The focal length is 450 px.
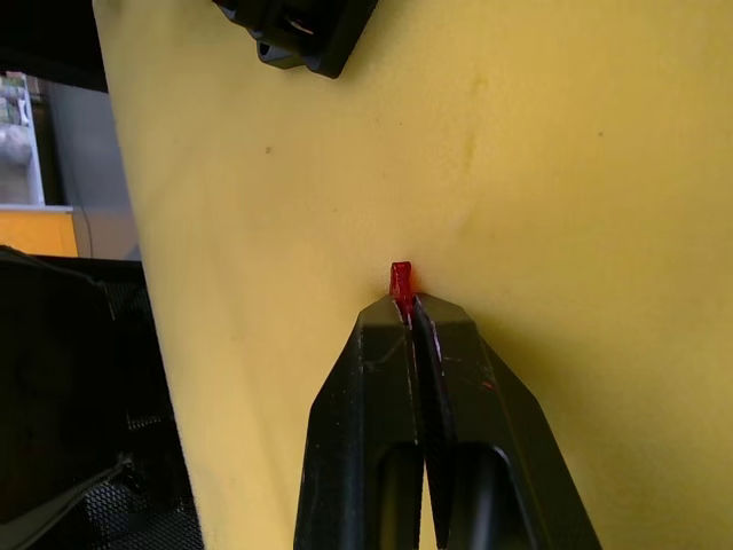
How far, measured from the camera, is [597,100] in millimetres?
74

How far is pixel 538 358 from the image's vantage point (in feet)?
0.27

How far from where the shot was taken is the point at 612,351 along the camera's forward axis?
0.07 metres

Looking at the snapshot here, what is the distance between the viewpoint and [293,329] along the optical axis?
13.9 centimetres

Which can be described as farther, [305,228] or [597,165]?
[305,228]

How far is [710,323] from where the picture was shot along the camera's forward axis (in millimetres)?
65

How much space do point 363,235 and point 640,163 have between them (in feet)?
0.21

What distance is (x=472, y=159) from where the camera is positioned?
0.09 m

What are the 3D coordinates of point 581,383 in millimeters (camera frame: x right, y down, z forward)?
(37, 19, 77)

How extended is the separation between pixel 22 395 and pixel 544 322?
291 millimetres

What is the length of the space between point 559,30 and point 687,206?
3.8 cm

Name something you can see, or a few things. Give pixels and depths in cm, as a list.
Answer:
- red fuse (399, 280): 10.1 cm

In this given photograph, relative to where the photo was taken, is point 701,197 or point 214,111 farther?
point 214,111

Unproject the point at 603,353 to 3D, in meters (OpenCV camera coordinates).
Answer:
(0.040, 0.014, 0.075)

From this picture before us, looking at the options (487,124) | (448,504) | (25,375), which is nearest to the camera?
(448,504)

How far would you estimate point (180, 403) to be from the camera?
22.1 cm

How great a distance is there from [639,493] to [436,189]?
6.7 centimetres

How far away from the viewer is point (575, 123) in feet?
0.25
